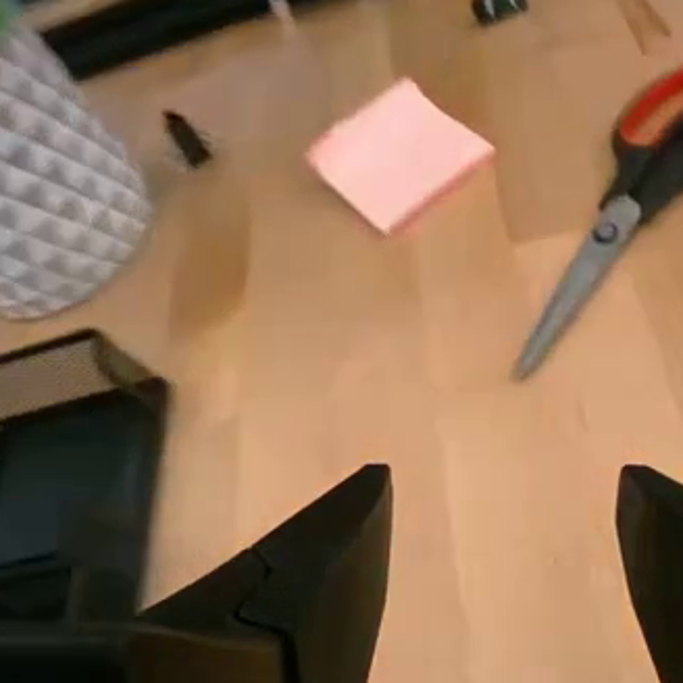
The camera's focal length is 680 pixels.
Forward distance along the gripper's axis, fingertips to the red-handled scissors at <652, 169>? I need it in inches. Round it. Estimated 9 in.
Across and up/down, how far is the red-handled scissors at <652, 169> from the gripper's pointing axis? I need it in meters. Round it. You'd move 0.09 m right and 0.04 m up.
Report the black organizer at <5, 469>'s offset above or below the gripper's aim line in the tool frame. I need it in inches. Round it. Move the gripper 4 in down.
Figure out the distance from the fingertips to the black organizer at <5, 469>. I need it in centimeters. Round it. The black organizer at <5, 469> is 31 cm away.
